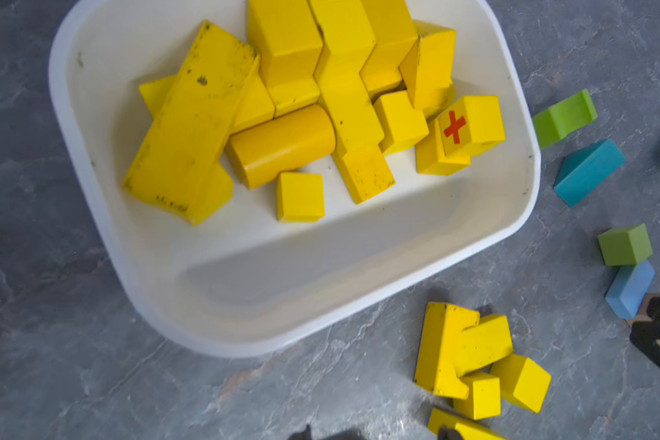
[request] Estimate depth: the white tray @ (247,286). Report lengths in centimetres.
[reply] I'd estimate 21.2 cm.
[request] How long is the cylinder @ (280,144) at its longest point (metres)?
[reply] around 0.063 m
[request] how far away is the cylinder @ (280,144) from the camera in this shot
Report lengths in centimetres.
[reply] The depth is 19.8 cm.
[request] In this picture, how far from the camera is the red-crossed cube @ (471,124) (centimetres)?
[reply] The red-crossed cube @ (471,124) sits about 21.5 cm away.
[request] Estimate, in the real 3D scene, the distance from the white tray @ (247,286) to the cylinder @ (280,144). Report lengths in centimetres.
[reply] I get 8.3 cm.
